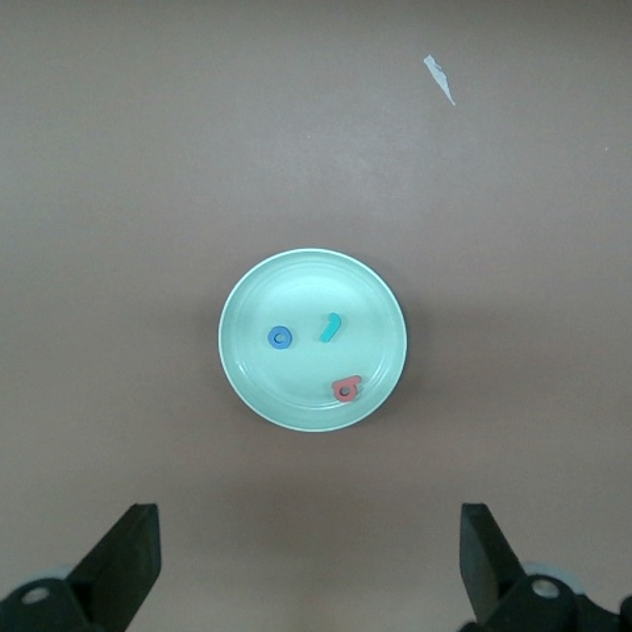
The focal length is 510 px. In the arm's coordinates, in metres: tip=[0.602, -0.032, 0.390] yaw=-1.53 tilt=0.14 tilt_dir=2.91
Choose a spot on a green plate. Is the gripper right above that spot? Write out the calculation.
Green plate: pixel (308, 290)
Spot straight below the gripper: (347, 299)
Gap right in the picture ~ -0.042 m
Gap up in the picture ~ 0.011 m
Picture right, in the arm's axes = (cos(yaw), sin(yaw)) = (cos(-1.53), sin(-1.53)) = (0.041, -0.999)
Picture up, in the arm's axes = (-sin(yaw), cos(yaw)) = (0.999, 0.041)
Move = gap right * picture right + gap up * picture up = -0.042 * (0.041, -0.999) + 0.011 * (0.999, 0.041) = (0.009, 0.042) m
Goal = tip + move = (0.602, -0.032) + (0.009, 0.042) = (0.611, 0.010) m
Length of the move = sqrt(0.009**2 + 0.042**2) = 0.043 m
Lined up (within 0.02 m)? 0.043 >= 0.02, so no
